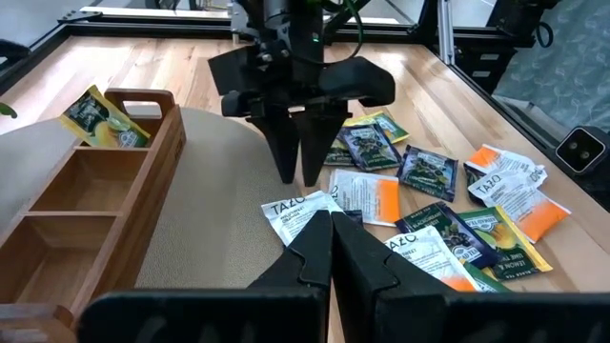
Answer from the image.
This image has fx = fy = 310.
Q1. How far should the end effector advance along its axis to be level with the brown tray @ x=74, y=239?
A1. 4.2 in.

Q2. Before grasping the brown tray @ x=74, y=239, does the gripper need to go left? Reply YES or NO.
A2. YES.

